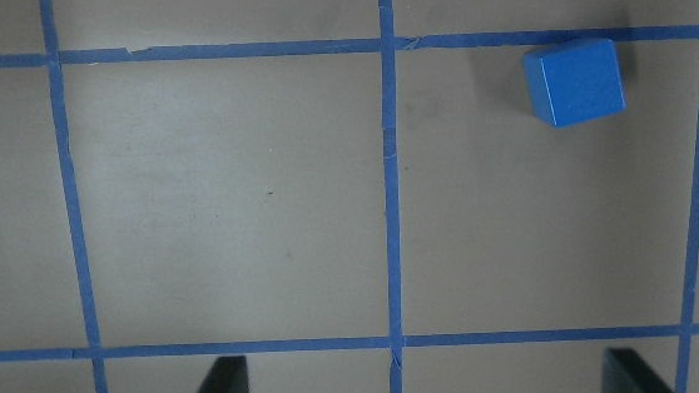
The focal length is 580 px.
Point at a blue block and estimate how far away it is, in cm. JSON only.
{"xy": [574, 85], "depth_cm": 38.4}
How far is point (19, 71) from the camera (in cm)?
42.9
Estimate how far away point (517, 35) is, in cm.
42.5
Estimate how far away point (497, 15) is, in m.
0.423
